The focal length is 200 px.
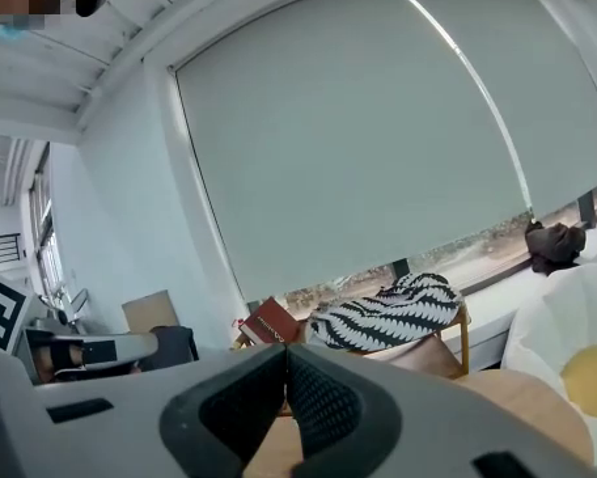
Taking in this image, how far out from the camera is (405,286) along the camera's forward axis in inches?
24.51

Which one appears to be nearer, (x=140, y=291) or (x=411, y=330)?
(x=411, y=330)

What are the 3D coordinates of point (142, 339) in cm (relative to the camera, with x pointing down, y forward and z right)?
(9.2, 13.8, -14.3)

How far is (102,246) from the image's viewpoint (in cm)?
116.3

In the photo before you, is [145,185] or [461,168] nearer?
[461,168]

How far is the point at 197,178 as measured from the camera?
1.105 meters

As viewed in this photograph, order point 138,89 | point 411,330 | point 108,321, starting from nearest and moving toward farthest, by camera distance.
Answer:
point 411,330 < point 138,89 < point 108,321

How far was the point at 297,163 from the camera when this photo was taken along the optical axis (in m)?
0.983

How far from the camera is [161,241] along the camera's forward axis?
99.9 centimetres

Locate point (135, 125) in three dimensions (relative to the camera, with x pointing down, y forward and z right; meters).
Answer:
(-0.788, 0.998, -1.087)

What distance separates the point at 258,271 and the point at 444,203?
3.380 feet

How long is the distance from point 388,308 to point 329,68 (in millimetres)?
1188

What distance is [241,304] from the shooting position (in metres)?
1.129

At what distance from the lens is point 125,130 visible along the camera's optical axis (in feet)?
3.366

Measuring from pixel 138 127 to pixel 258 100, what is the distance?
2.735 feet

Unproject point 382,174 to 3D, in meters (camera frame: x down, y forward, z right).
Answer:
(-0.309, 0.902, 0.407)

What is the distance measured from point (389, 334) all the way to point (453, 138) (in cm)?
99.0

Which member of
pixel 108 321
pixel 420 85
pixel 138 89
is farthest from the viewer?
pixel 108 321

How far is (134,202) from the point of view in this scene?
3.396ft

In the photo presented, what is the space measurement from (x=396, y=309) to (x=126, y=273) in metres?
1.604

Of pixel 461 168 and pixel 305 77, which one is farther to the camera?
pixel 305 77

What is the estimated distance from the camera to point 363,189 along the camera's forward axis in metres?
0.929

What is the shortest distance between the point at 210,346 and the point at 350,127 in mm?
1399
